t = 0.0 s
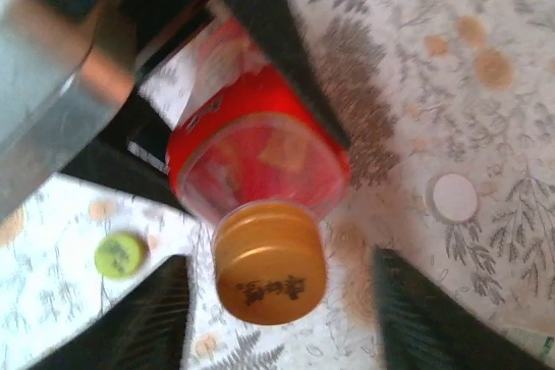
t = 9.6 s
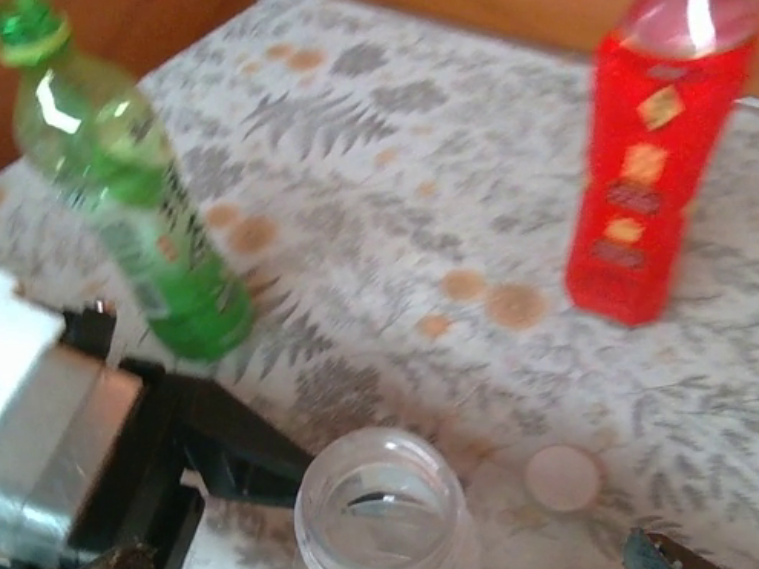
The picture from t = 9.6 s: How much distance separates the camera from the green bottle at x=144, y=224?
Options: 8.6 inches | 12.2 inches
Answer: 12.2 inches
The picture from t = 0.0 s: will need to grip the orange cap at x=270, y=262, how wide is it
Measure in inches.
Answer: 1.1 inches
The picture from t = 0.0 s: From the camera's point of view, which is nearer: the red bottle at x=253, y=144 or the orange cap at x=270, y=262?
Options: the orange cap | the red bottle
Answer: the orange cap
